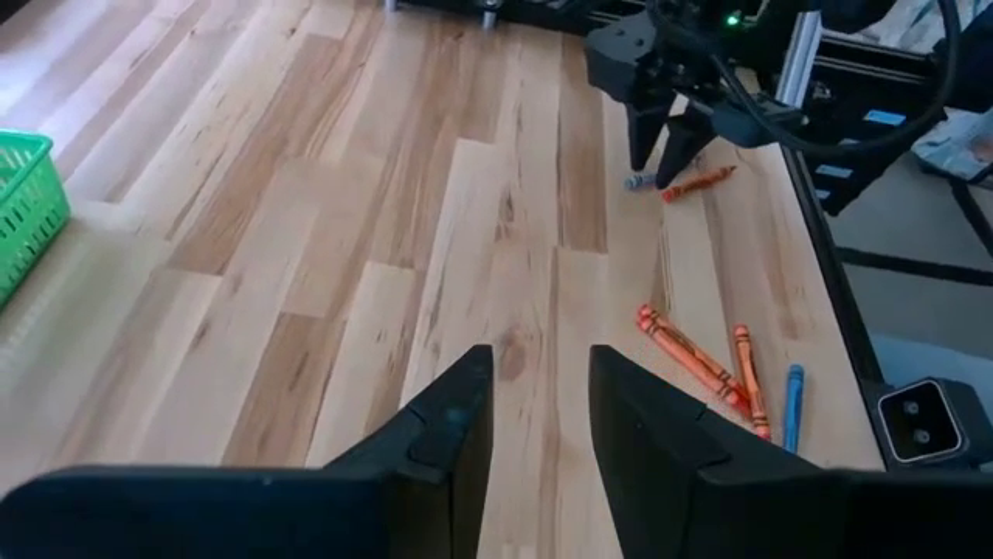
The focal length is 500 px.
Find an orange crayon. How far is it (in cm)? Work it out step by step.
Position in the image: (674, 348)
Edges: (640, 318), (750, 413)
Apparent span = sqrt((750 - 640)**2 + (413 - 318)**2) = 145 px
Actual span ~ 9.4 cm
Depth = focal length * actual span / apparent span = 500 * 9.4 / 145 = 32.4 cm
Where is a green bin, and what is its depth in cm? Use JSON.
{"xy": [33, 194], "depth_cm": 30.0}
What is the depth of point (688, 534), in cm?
6.2
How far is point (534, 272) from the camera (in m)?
0.37
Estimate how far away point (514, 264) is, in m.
0.37
